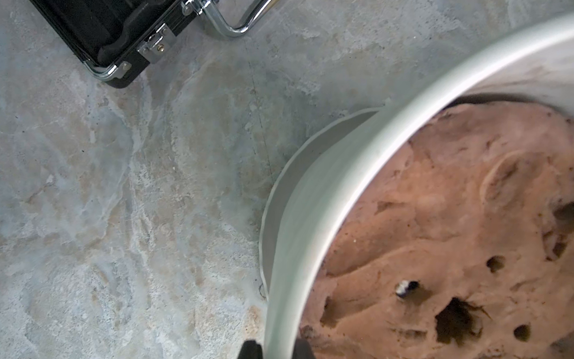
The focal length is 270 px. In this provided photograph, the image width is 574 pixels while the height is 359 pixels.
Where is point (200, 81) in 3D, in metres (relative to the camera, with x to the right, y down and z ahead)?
(-0.075, -0.078, 0.238)

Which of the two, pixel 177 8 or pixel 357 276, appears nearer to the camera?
pixel 357 276

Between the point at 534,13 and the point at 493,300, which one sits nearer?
the point at 493,300

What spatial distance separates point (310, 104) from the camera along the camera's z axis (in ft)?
0.786

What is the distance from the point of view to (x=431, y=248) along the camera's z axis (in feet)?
0.361

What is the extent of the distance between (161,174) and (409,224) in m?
0.208

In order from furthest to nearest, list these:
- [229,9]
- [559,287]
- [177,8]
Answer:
[229,9] → [177,8] → [559,287]

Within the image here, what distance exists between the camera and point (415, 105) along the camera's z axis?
0.228ft

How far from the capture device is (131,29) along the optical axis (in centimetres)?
20.2

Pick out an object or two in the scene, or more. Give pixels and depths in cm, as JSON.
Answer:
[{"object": "white saucer", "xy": [312, 141], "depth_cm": 23.8}]

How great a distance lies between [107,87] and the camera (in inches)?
9.35

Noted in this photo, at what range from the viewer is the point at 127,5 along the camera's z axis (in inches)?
8.32

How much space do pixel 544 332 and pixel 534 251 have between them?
0.113 ft

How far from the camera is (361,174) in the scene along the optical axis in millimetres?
70

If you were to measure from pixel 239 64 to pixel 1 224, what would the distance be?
260 millimetres

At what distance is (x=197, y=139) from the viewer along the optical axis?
0.239 meters

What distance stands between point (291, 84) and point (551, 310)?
207 mm

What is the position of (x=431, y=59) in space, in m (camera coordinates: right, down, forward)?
(0.120, -0.093, 0.240)
